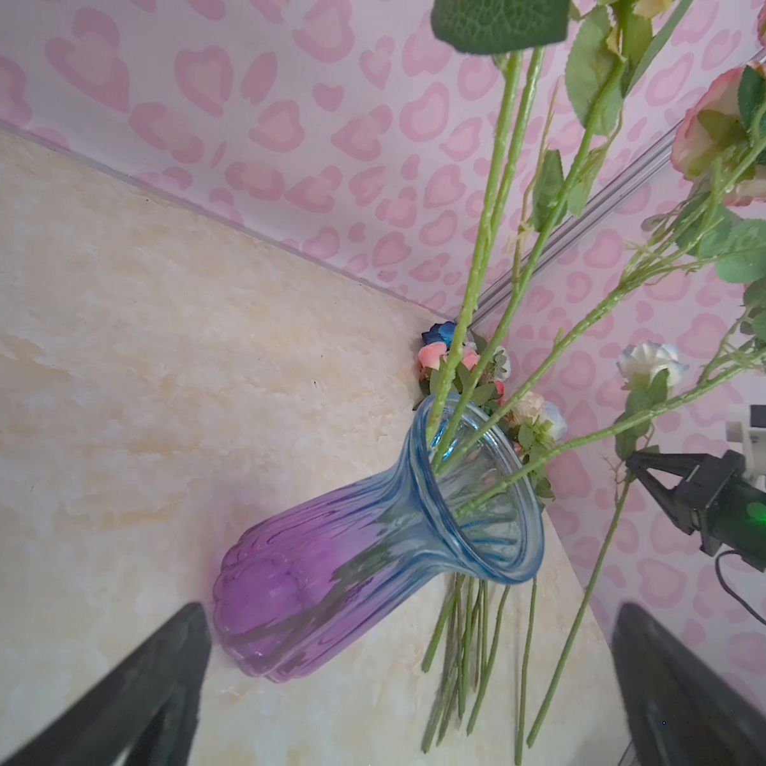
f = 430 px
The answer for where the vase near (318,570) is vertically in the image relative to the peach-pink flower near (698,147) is down.
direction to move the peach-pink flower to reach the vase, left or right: left
